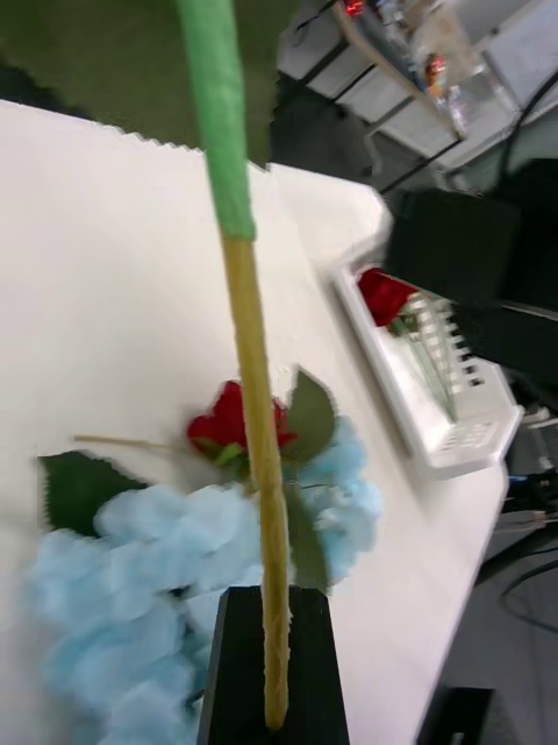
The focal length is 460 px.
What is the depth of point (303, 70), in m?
2.740
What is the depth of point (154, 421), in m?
0.379
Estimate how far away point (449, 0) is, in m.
2.695
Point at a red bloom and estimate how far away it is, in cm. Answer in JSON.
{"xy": [384, 298], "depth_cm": 67.2}
